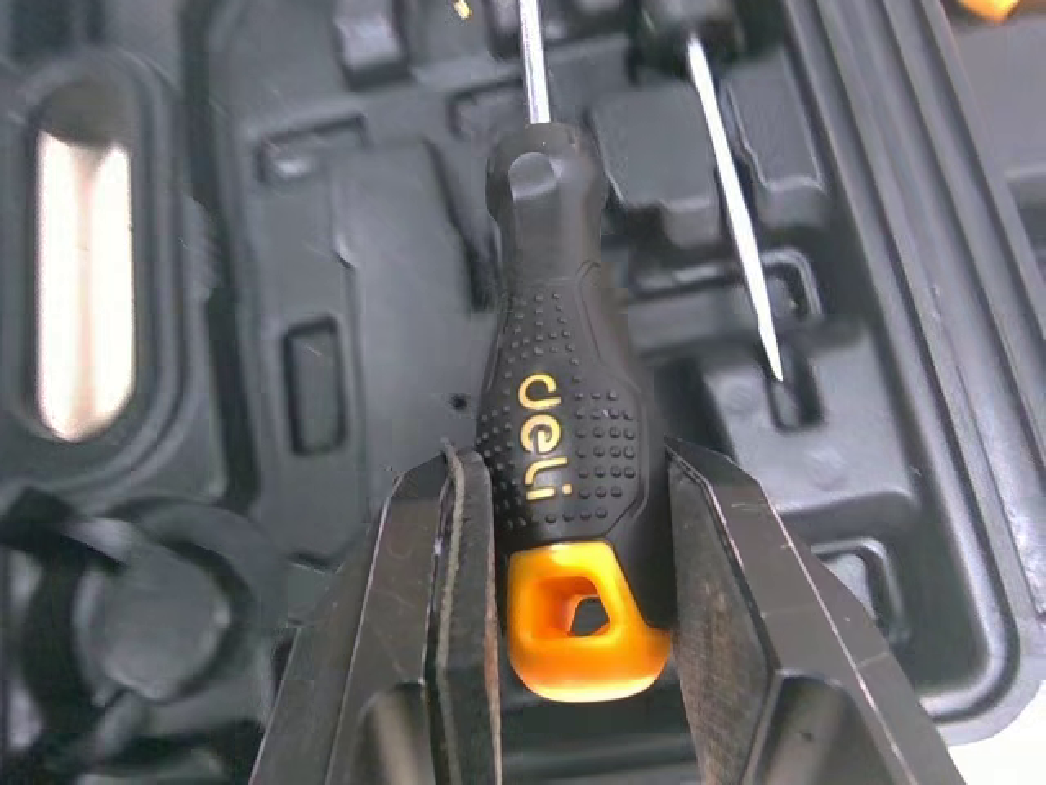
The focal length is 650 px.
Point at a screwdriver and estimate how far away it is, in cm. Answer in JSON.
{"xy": [567, 442], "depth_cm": 8.3}
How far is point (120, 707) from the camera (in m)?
0.129
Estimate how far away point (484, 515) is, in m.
0.074
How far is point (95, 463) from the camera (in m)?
0.135
